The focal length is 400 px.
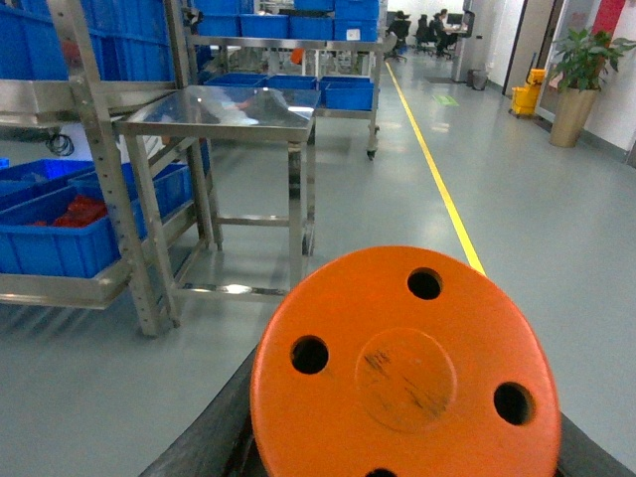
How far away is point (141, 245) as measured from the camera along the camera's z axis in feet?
4.713

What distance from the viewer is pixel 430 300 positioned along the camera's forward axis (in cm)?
7.5

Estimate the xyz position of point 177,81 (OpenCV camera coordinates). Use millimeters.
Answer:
(-588, -663, 1587)

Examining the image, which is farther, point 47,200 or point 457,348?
point 47,200

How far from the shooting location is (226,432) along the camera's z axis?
7.1cm

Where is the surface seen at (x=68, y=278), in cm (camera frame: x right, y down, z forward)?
(-75.8, 9.2, 117.5)

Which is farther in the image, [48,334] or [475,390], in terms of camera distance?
[48,334]

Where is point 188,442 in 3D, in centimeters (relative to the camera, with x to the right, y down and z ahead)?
(-2.4, 3.4, 6.9)

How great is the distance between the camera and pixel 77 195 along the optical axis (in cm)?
156.4

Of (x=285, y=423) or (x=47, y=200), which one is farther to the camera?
(x=47, y=200)

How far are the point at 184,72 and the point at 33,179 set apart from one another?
900 mm

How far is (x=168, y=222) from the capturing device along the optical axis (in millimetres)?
1668

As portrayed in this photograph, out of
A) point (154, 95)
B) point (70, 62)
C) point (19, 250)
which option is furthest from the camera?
point (154, 95)

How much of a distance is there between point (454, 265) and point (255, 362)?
41 millimetres

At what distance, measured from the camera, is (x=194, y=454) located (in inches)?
2.62

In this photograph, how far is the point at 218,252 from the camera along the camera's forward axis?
2.034 meters

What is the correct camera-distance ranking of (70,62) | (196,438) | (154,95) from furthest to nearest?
1. (154,95)
2. (70,62)
3. (196,438)

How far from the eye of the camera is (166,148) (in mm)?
1378

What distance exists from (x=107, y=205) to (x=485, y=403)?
1.301m

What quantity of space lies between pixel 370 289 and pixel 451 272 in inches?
0.61

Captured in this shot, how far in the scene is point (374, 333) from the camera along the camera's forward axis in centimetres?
7.5

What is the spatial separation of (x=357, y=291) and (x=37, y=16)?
1.298 meters

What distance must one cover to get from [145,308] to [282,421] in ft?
4.823
